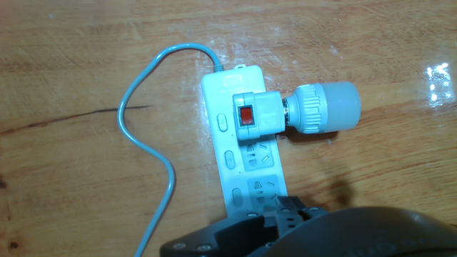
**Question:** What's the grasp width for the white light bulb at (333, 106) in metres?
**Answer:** Around 0.046 m, I'd say.

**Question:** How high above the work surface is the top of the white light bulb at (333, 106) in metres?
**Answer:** It reaches 0.092 m.

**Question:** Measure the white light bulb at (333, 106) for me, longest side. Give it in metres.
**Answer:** around 0.069 m

